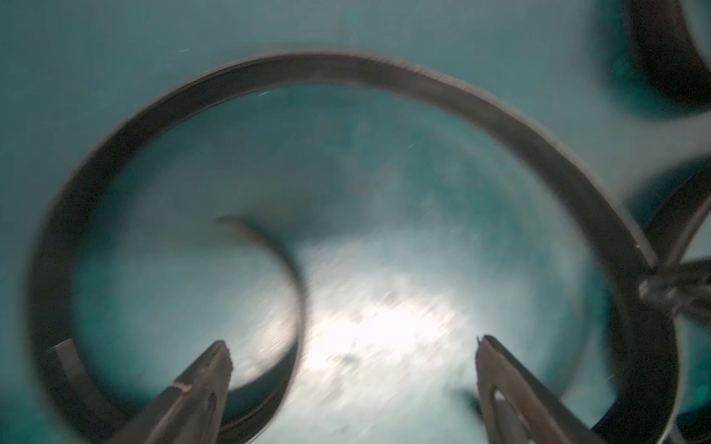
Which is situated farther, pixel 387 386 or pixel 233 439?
pixel 387 386

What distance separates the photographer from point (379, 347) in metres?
0.206

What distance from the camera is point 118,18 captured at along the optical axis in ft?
0.559

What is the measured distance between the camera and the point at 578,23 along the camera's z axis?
230mm

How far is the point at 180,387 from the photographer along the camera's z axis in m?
0.073

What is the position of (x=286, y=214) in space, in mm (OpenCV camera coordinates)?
(-50, -5, 192)

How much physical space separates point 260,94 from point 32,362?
22.1 centimetres

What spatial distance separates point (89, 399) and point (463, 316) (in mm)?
266

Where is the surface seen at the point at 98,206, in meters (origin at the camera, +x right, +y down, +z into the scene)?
(-0.173, -0.010, 0.171)

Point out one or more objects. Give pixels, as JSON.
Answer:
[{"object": "motion-blurred curled black belt", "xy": [335, 67]}]

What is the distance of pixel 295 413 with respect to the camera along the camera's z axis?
0.196 metres

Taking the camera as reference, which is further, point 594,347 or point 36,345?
point 594,347

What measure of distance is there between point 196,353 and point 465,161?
23.9 cm

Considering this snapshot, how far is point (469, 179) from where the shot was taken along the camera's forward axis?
216 millimetres

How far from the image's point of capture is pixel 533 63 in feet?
0.733

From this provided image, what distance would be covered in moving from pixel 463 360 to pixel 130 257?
0.253 metres

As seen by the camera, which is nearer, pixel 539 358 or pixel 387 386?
pixel 387 386

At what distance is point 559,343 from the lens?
0.232 m
